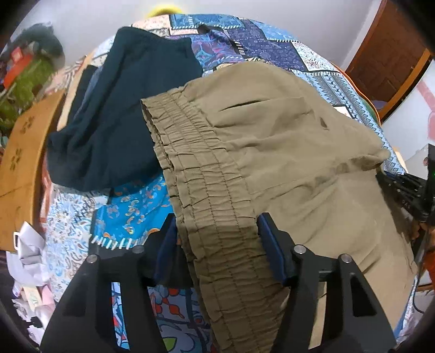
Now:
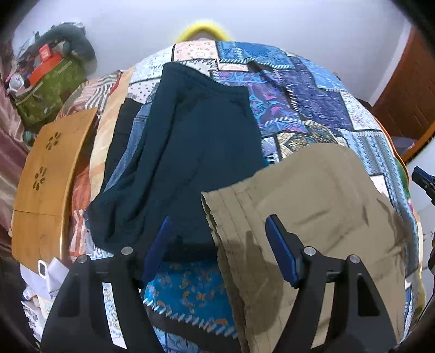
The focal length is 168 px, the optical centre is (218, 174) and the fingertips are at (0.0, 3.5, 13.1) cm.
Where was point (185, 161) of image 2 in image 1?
[130, 94]
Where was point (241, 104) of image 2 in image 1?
[184, 51]
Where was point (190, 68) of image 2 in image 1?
[139, 29]
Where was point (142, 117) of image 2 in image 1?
[98, 72]
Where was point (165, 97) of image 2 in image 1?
[115, 50]
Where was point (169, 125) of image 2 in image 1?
[117, 69]
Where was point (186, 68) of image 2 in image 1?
[136, 29]
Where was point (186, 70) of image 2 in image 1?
[136, 30]
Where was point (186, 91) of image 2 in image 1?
[134, 45]
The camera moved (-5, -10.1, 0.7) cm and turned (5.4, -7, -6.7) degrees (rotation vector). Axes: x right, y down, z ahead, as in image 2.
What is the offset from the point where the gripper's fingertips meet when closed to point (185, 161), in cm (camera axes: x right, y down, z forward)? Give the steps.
In image 1: (130, 94)
Lens distortion: too large to triangulate
Depth ≈ 23.7 cm
Right of the camera ≈ -4.8 cm
Down from the camera ≈ -2.0 cm
From the fingertips = (right, down, depth) - fingertips = (-4.8, -2.0, 23.7) - (0.0, 3.5, 13.1) = (-4.8, -5.5, 10.6) cm
Between the fingers? no
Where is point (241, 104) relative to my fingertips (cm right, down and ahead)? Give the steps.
In image 1: (184, 51)
Lens distortion: too large to triangulate
Depth ≈ 28.5 cm
Right of the camera ≈ 4.2 cm
Down from the camera ≈ -12.8 cm
From the fingertips = (right, down, depth) - fingertips = (4.2, -12.8, 28.5) - (0.0, 3.5, 13.1) = (4.2, -16.3, 15.4) cm
Between the fingers? no
